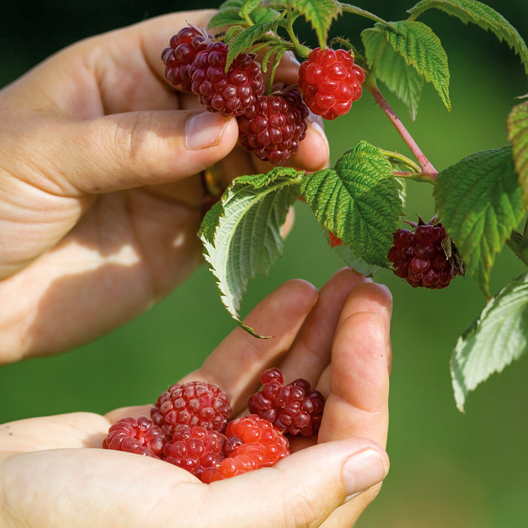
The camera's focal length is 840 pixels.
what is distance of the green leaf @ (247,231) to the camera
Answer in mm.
That's 251 mm.
